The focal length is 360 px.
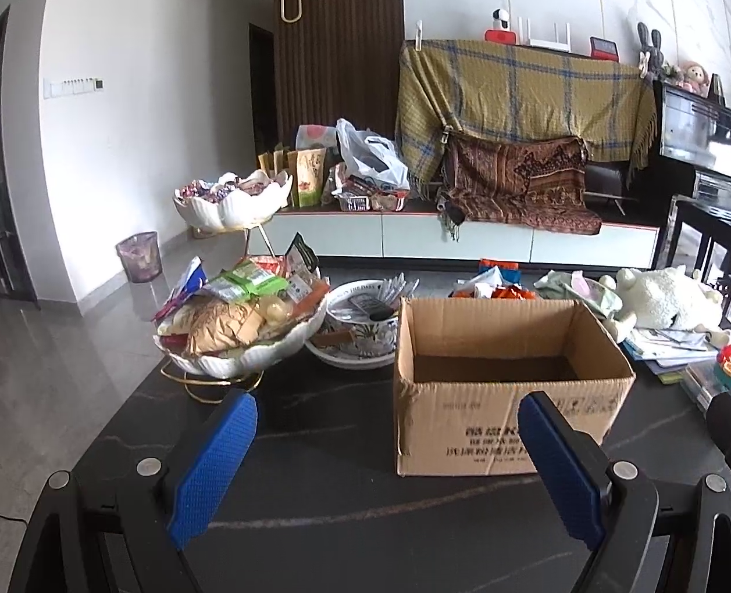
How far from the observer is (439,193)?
1.560m

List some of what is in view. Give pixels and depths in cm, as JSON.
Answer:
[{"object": "bench", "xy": [361, 541], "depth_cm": 30.5}]

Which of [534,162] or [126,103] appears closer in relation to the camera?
[534,162]

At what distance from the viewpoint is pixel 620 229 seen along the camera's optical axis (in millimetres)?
1295

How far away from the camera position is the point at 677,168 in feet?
3.515

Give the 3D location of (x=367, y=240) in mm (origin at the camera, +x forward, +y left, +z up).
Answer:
(1552, -7, 245)

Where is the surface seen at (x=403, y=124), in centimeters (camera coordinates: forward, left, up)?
(147.9, -16.2, 77.3)

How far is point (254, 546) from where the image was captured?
11.66 inches

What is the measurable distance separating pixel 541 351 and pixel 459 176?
130.9cm

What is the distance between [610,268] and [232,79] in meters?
3.653

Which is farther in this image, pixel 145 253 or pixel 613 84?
pixel 145 253

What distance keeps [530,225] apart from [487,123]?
0.505 meters

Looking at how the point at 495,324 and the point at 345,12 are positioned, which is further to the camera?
the point at 345,12

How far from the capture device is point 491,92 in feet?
4.432

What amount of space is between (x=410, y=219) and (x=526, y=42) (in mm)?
1056

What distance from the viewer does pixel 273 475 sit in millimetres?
384

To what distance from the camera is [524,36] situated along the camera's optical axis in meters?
1.242

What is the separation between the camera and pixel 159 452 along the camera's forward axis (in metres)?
0.402
